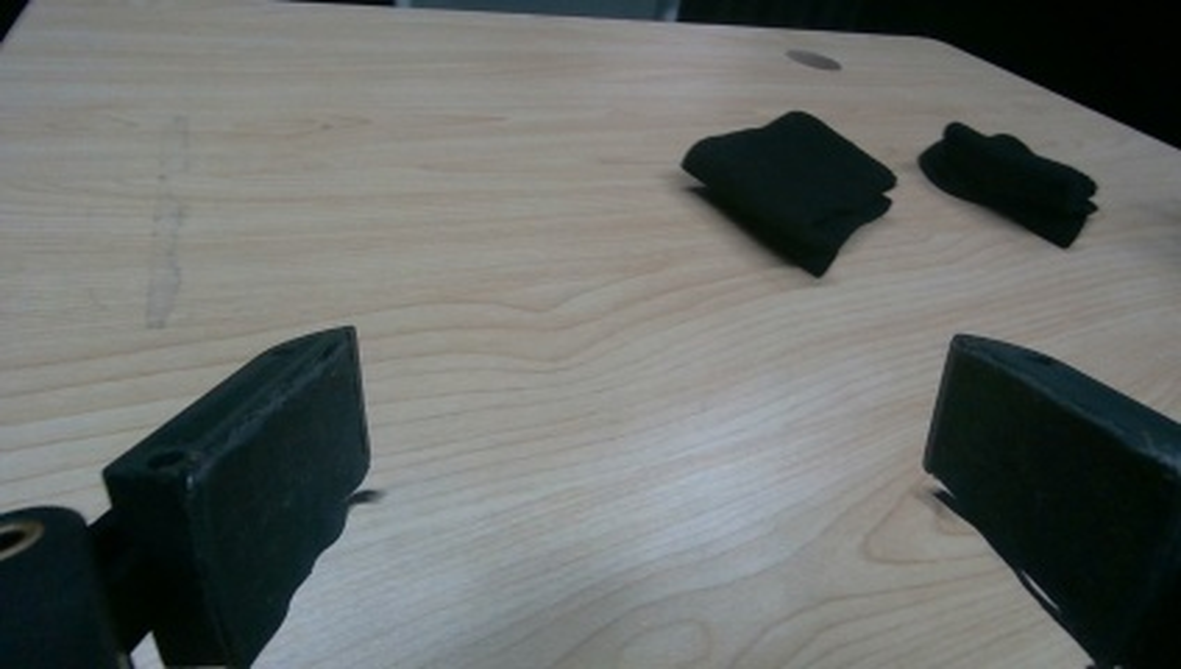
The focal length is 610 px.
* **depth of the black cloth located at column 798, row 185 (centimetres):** 28.0
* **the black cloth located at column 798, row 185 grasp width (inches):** 3.0
